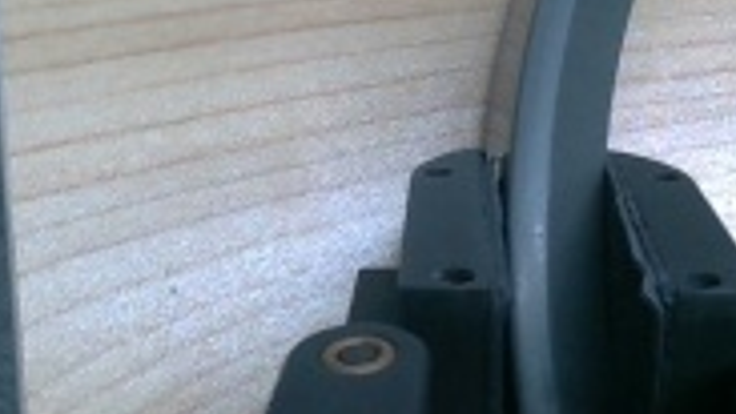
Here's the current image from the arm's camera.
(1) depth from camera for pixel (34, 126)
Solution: About 0.115 m from the camera.
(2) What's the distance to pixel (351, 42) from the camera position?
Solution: Close to 0.121 m.
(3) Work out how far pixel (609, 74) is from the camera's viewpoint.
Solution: 0.093 m or so.
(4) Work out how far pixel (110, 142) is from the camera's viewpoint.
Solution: 0.115 m.
